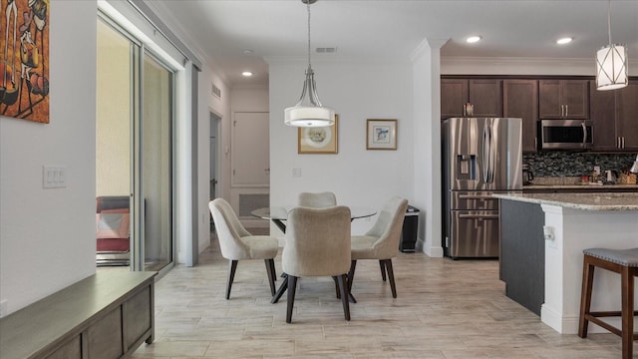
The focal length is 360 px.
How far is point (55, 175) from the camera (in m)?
1.844
